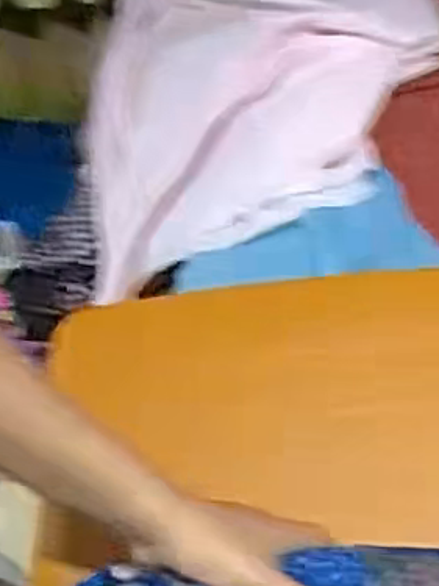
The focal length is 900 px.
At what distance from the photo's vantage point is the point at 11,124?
1660 millimetres

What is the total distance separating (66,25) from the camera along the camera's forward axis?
1540mm

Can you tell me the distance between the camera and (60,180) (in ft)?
5.62

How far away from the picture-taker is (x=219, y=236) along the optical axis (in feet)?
2.99

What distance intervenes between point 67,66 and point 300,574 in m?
1.26

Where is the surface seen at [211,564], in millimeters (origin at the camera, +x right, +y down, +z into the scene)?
(-4, 140, 467)

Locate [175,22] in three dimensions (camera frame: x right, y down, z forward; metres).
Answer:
(-0.058, -0.365, 1.224)

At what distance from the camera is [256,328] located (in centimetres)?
66.2

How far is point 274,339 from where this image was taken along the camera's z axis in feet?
2.16

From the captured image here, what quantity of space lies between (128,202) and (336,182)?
42.9cm

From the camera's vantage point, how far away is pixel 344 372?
2.133ft

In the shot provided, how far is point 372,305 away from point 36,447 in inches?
11.82

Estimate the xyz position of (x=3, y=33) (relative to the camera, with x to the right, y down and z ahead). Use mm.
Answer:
(-366, -444, 1579)

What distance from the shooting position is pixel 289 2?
102.1cm

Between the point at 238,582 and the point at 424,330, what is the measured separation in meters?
0.26

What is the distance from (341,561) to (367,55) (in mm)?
637

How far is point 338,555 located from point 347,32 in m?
0.64

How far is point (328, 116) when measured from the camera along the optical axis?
40.66 inches
